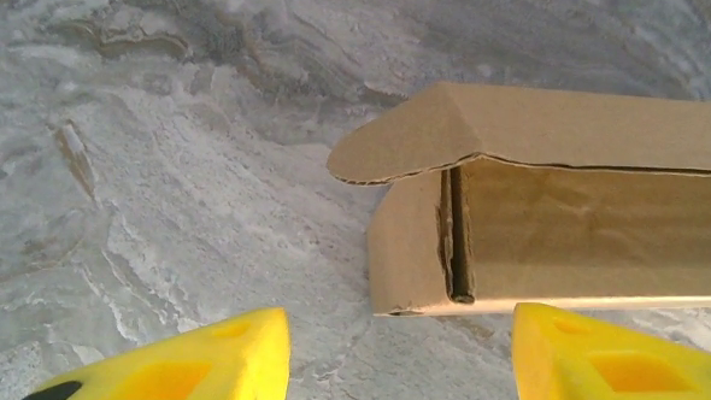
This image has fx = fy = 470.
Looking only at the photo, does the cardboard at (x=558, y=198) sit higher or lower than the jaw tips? higher
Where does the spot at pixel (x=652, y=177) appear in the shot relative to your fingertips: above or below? above
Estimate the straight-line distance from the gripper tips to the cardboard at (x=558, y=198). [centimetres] 6.7 centimetres
